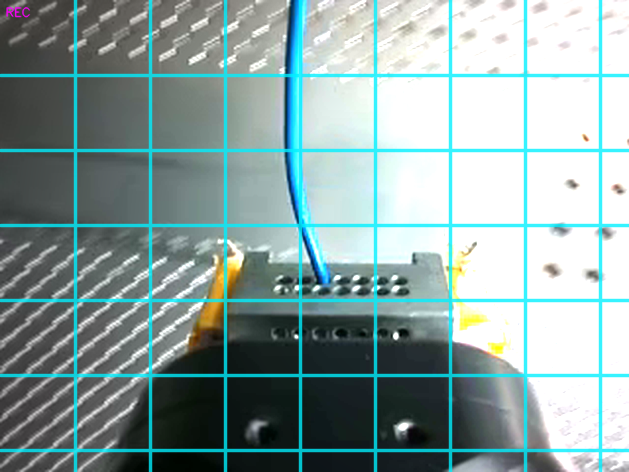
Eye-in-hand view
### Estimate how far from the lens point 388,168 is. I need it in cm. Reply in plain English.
I'd say 39.9 cm.

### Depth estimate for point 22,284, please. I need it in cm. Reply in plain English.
Around 44.2 cm.

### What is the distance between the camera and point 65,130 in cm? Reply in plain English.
About 41.1 cm.

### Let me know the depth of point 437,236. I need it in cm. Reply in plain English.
Maybe 40.8 cm.

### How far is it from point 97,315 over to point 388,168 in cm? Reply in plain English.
Estimated: 23.9 cm.

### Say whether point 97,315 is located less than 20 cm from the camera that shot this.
no

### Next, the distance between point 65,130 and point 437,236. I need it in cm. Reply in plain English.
Roughly 26.5 cm in a straight line.

